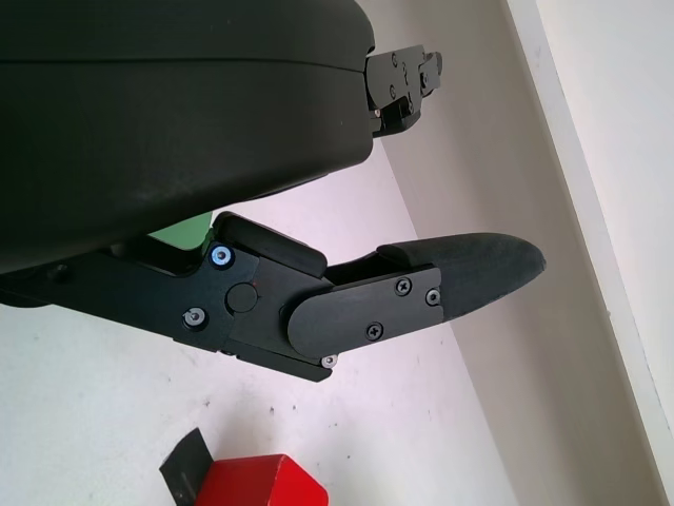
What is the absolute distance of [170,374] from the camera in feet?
0.69

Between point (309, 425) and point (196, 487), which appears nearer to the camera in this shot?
point (196, 487)

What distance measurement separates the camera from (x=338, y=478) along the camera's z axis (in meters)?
0.30

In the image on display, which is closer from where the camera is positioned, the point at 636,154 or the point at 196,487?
the point at 196,487

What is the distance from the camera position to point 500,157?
517 millimetres

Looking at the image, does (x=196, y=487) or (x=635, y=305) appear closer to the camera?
(x=196, y=487)

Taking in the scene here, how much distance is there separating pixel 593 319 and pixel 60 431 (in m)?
0.58

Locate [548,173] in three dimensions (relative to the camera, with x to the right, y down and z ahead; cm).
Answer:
(25.8, -9.2, 50.0)

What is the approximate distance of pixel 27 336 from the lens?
158mm

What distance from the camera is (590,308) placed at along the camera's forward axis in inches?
20.90

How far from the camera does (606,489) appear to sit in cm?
60.8

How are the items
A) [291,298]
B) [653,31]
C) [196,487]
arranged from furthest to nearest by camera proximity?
[653,31] > [196,487] > [291,298]

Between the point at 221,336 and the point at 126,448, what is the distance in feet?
0.47

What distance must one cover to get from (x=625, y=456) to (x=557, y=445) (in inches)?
3.37

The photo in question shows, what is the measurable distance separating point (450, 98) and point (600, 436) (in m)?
0.52

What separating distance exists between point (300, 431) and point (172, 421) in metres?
0.10

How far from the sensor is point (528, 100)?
1.591 feet

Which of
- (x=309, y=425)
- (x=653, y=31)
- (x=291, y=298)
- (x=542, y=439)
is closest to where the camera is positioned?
(x=291, y=298)

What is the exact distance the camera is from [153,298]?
0.236ft

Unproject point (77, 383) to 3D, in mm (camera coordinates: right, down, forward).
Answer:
(-108, 56, 170)

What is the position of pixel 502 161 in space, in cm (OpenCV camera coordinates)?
(20.9, -11.0, 51.7)

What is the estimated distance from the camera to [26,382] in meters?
0.15
